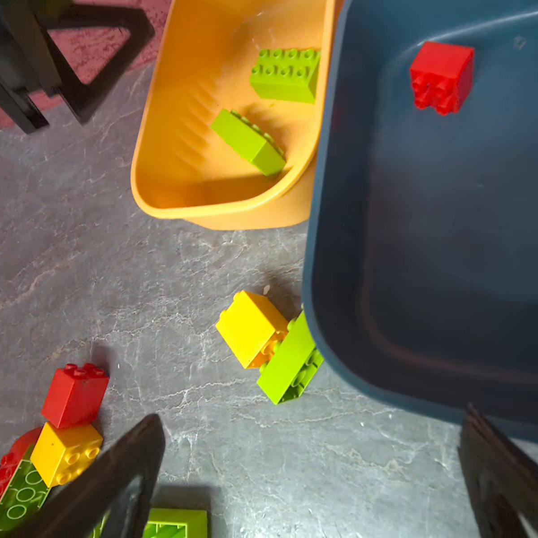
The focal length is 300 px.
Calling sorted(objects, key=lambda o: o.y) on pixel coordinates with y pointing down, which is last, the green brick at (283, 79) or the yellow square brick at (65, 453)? The yellow square brick.
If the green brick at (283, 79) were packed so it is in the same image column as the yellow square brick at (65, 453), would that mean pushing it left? Yes.
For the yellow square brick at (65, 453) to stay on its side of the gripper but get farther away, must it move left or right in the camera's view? Left.
